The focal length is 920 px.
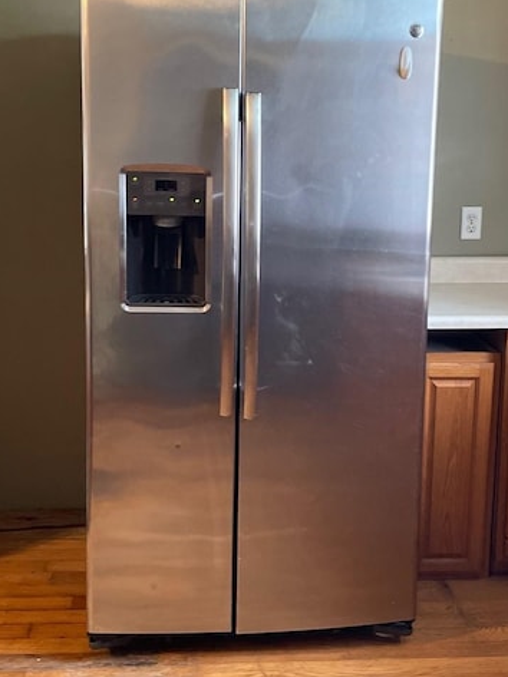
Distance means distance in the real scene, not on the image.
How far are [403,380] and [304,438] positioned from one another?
11.6 inches

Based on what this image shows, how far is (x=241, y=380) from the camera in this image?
2304mm

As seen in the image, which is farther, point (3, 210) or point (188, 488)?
point (3, 210)

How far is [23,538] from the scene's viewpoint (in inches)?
120

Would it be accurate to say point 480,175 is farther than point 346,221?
Yes

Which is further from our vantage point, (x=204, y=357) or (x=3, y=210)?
(x=3, y=210)

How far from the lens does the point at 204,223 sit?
88.2 inches

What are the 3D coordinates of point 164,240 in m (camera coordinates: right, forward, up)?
(-0.22, 2.29, 0.25)

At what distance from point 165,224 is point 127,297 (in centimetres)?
20

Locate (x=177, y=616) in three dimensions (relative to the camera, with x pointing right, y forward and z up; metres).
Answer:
(-0.20, 2.45, -0.72)

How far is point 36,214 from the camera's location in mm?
2982

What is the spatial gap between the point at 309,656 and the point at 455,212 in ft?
4.83

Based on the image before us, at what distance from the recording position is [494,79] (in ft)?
9.71

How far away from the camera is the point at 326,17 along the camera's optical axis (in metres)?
2.14

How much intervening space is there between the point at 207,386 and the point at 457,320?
76 centimetres

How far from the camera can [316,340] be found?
2.30 metres

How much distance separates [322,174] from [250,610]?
115 centimetres

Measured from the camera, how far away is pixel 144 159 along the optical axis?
2168 millimetres

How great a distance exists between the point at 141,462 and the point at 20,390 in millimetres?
915

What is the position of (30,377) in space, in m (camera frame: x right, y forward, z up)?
(-0.73, 3.10, -0.13)

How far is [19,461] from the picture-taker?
3159 mm
